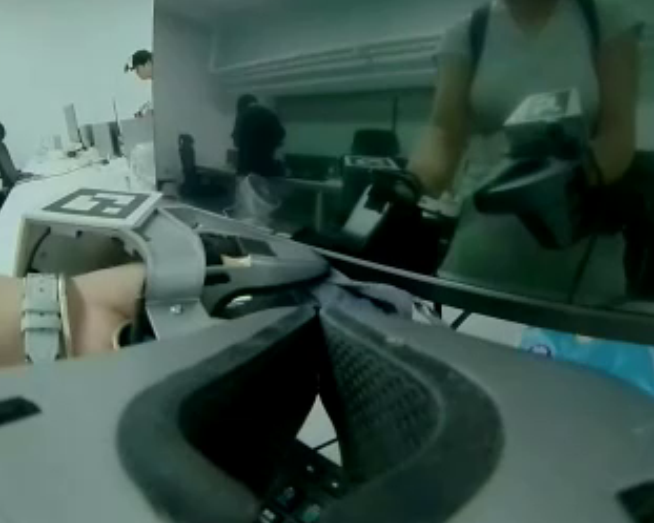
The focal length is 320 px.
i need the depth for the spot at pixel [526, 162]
roughly 6.1 in
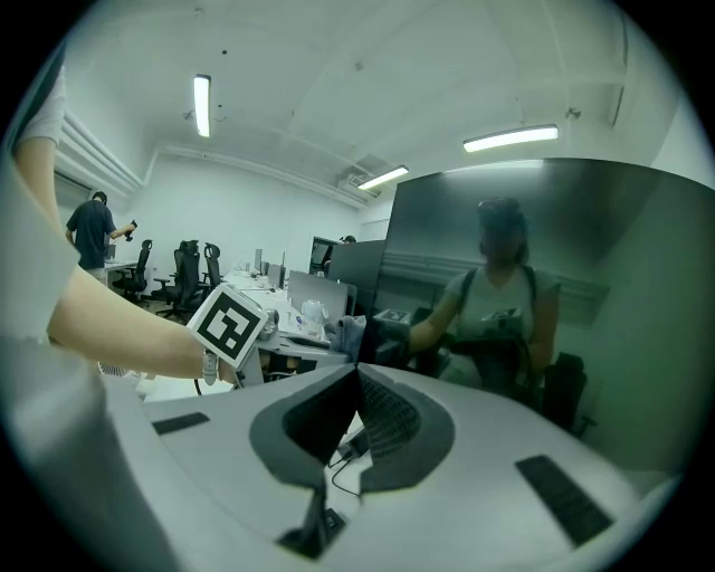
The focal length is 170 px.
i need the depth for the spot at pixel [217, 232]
roughly 99.7 in
